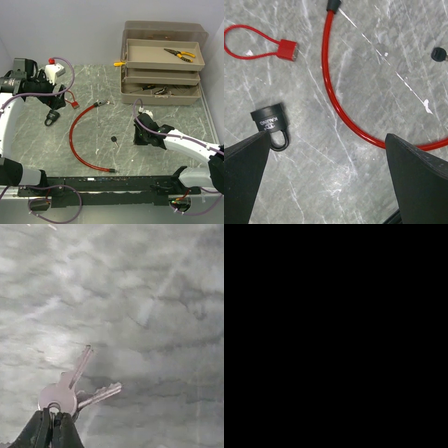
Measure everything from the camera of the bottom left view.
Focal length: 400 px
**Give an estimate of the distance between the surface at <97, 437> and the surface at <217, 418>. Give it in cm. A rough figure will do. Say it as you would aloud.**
Five centimetres

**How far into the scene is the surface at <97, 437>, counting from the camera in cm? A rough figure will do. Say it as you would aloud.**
Eighteen centimetres

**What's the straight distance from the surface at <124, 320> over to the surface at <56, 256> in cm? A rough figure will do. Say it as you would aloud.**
Four centimetres

